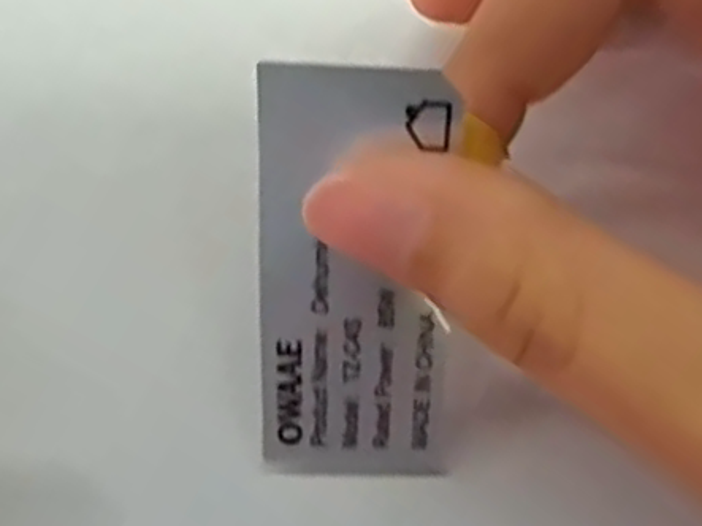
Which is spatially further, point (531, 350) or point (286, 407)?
point (286, 407)

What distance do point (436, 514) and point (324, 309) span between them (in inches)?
1.42

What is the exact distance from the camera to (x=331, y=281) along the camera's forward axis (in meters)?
0.113

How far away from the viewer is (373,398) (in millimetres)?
120

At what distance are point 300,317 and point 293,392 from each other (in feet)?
0.036

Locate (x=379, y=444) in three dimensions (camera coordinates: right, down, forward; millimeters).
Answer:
(4, 24, 123)

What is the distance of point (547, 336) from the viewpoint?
0.092 meters

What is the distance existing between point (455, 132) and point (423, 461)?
0.046 metres

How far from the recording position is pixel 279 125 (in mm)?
106

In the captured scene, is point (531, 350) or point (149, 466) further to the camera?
point (149, 466)

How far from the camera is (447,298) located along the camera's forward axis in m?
0.097

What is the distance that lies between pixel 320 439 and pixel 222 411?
0.016 metres

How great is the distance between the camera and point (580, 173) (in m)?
0.131

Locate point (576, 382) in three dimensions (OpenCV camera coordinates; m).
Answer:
(0.022, 0.012, 0.093)

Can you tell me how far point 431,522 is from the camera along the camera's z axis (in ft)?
0.425

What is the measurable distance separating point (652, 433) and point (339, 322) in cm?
4.0

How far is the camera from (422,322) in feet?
0.378

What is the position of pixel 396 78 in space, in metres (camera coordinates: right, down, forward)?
(0.005, -0.020, 0.102)

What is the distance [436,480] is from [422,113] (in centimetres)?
5.3

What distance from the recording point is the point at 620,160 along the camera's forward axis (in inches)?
5.18

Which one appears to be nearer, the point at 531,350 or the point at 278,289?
the point at 531,350
